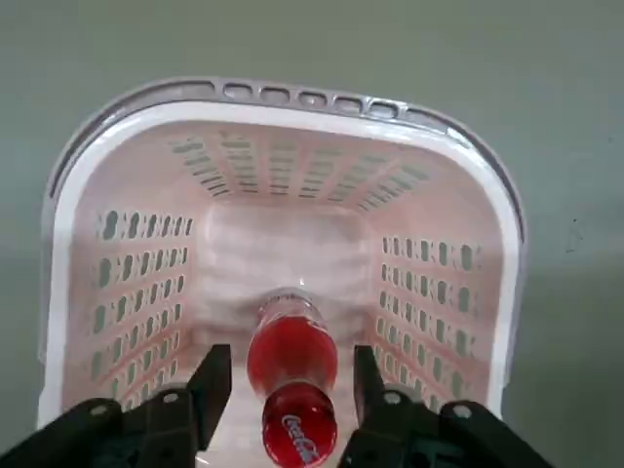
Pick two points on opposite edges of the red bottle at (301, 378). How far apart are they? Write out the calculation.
True size ≈ 4.2 cm
Endpoints: (250, 378), (334, 378)
Size in pixels = 334 - 250 = 84 px
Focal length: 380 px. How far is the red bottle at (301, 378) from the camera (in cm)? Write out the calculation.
Depth = focal length * true size / size in pixels = 380 * 4.2 / 84 = 19.0 cm
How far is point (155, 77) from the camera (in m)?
0.306
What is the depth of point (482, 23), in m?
0.331
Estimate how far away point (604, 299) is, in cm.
35.5
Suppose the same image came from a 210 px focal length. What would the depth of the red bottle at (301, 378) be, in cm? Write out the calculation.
Depth = focal length * true size / size in pixels = 210 * 4.2 / 84 = 10.5 cm
